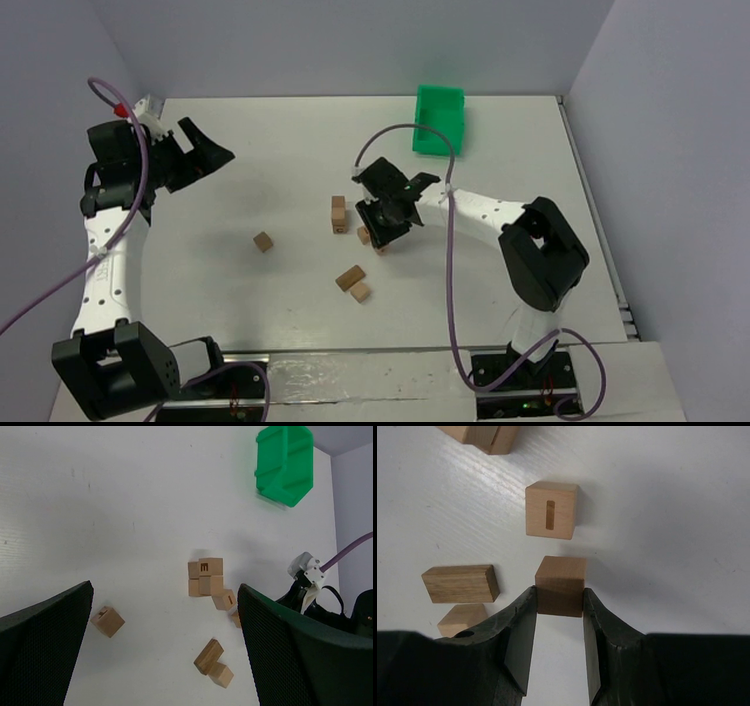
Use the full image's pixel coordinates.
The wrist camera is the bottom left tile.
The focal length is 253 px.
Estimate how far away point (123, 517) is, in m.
0.39
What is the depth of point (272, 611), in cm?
9.8
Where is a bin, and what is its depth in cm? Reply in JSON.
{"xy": [285, 459], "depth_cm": 53.4}
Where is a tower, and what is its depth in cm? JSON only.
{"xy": [205, 576], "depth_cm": 41.7}
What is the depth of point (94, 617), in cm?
35.1
